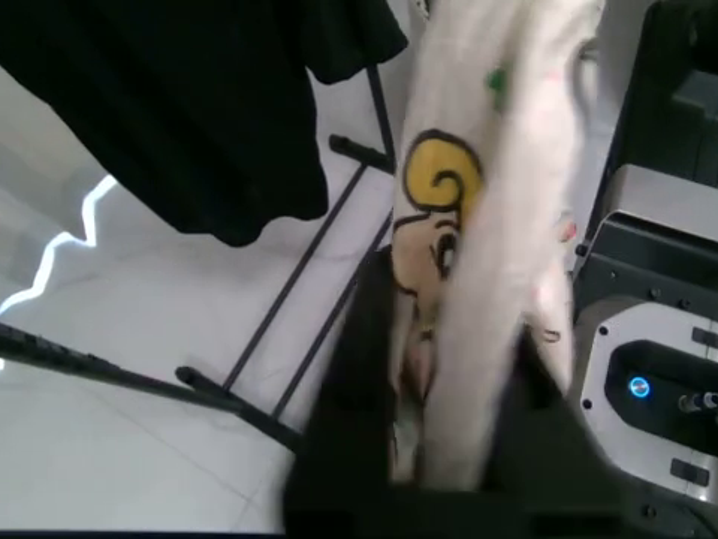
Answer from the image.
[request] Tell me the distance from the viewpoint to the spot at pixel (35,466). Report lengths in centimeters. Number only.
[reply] 112
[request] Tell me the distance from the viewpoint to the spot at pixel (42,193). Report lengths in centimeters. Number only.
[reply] 123
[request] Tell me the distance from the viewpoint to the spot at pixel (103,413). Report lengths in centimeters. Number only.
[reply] 115
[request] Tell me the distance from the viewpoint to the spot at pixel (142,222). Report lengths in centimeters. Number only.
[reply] 133
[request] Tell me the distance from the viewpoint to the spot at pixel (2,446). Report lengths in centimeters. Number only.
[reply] 114
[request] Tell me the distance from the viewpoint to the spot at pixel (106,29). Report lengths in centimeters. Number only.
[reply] 51
